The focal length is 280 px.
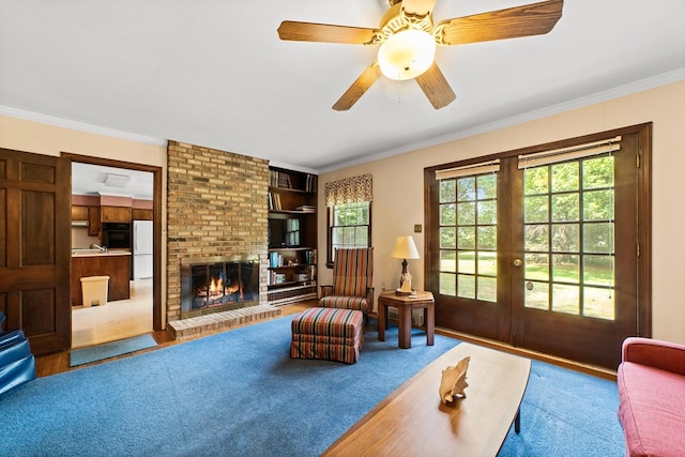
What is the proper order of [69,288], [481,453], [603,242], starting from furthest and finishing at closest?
[69,288], [603,242], [481,453]

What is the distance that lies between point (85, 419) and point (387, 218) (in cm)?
361

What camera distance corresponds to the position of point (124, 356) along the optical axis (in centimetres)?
284

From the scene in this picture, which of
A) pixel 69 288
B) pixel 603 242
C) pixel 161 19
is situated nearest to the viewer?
pixel 161 19

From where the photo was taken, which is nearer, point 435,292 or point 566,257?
point 566,257

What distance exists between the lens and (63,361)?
9.01 feet

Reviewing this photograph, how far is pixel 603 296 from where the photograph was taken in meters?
2.51

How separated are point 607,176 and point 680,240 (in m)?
0.70

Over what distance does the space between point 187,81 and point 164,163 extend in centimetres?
182

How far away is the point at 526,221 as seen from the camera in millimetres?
2934

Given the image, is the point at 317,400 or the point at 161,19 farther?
the point at 317,400

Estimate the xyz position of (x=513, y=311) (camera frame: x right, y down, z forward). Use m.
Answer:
(1.84, 0.90, 3.00)

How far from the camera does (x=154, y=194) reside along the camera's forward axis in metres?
3.63

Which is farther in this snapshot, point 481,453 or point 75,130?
point 75,130

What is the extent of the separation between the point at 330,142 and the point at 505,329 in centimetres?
308

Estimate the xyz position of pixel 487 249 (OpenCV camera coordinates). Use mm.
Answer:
(1664, 246, 3203)

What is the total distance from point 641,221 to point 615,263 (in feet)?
1.33

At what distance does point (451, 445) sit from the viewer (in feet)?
3.79

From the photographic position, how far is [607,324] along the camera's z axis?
8.14ft

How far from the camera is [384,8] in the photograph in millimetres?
1548

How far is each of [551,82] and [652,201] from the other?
1.27 meters

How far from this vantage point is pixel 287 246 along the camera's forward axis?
203 inches

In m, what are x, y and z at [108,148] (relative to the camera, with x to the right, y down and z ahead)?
(-2.76, -0.95, 3.29)
